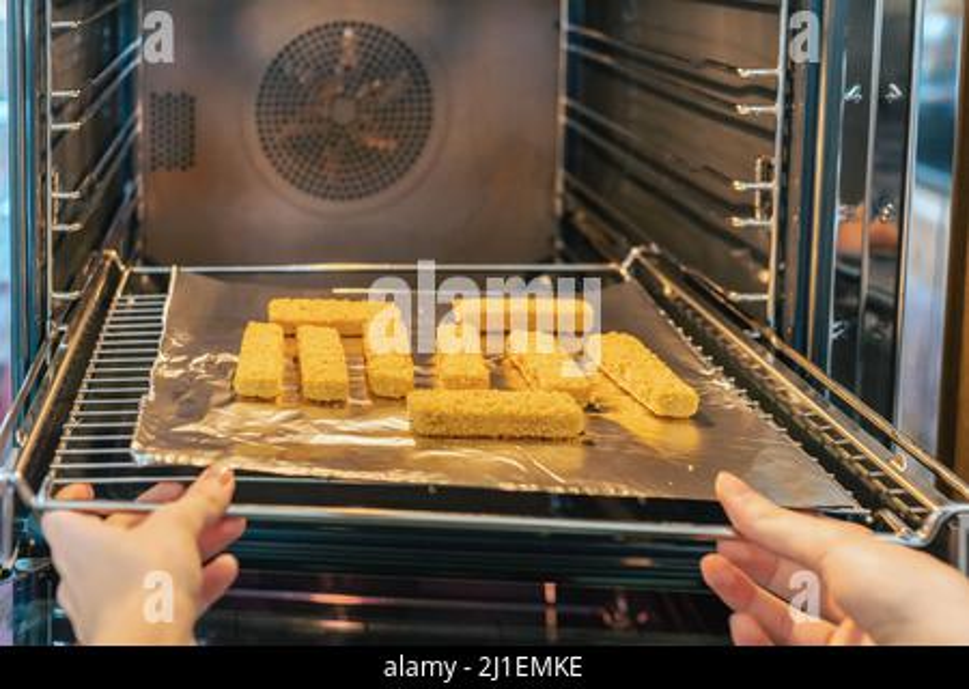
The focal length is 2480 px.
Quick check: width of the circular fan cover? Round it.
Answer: From the image, the width of the circular fan cover is estimated at 15 cm.
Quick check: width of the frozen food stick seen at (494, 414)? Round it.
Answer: From the image, the width of the frozen food stick seen at (494, 414) is estimated at 3 cm.
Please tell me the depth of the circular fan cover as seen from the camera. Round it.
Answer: The depth of the circular fan cover is 208 cm.
